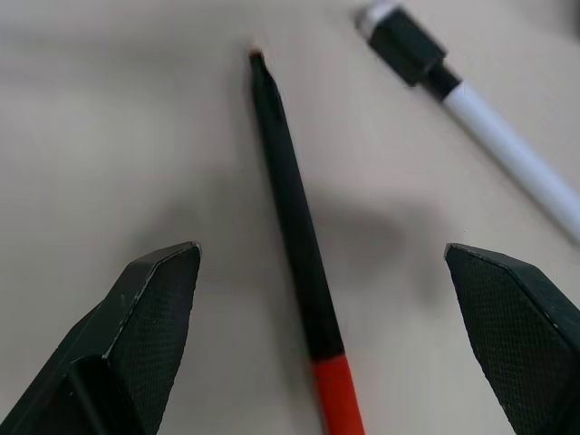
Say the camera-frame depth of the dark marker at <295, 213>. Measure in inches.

4.4 inches

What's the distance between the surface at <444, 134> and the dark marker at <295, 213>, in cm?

6.2 centimeters

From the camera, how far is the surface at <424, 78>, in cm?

12.4 centimeters

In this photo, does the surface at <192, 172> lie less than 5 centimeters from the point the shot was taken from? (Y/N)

N

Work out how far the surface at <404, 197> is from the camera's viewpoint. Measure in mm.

120 millimeters

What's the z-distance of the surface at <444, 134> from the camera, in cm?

12.6 centimeters

